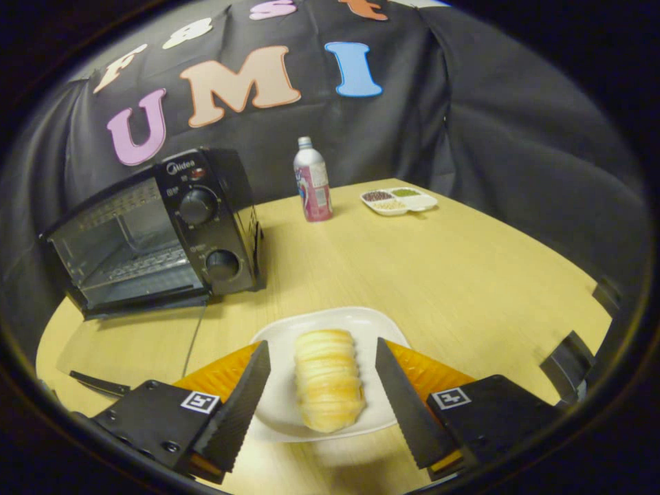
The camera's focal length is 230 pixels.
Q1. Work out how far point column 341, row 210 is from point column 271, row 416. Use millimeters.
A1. 462 millimeters

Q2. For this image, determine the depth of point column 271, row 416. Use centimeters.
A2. Approximately 12.1 centimeters.

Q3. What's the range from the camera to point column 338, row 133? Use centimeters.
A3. That's 64.6 centimeters.

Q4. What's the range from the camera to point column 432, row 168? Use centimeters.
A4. 78.3 centimeters or so.

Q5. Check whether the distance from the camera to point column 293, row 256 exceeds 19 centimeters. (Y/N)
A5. Y

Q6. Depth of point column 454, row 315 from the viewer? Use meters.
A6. Looks like 0.206 meters.

